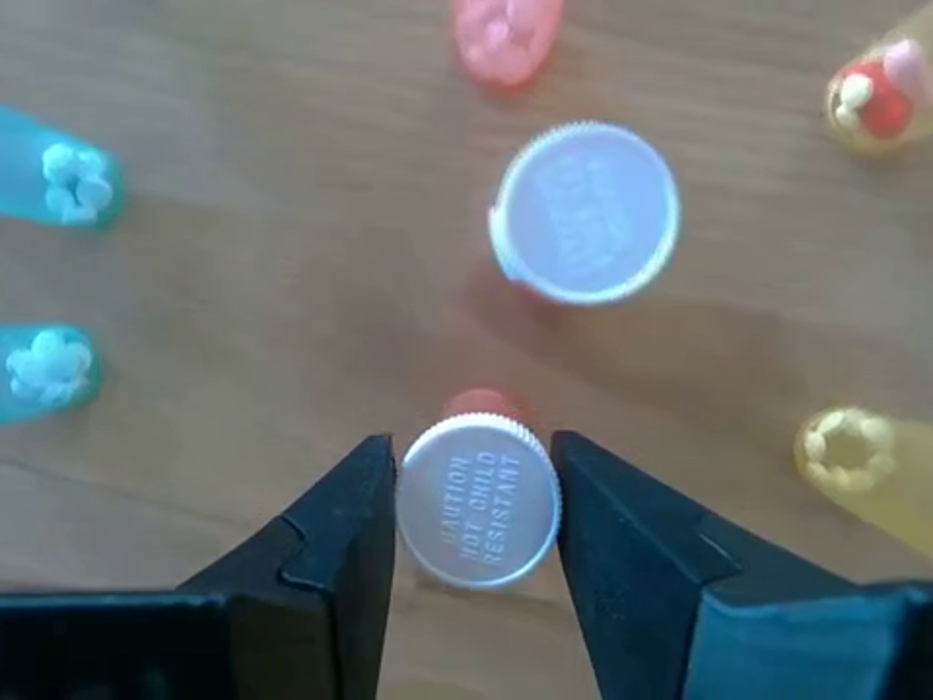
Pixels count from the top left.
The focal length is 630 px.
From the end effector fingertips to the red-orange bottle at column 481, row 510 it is 0.015 metres.
